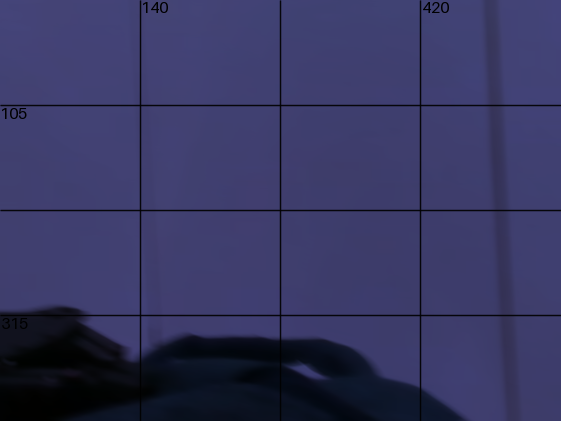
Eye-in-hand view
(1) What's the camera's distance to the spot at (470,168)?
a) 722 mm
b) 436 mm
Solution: b)
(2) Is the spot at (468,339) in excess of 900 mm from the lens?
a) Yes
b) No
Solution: b)
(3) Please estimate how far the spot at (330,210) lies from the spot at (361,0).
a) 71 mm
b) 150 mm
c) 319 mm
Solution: b)
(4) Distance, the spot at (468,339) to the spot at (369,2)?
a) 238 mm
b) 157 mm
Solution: a)
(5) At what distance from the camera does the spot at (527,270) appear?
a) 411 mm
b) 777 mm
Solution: a)
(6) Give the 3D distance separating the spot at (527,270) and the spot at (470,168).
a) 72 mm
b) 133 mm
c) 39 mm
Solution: a)
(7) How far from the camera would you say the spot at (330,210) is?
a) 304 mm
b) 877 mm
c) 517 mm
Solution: c)
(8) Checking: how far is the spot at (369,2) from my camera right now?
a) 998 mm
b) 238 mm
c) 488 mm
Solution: c)
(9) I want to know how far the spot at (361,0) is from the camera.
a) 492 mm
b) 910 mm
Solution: a)
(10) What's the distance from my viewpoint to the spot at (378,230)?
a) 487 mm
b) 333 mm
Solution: a)
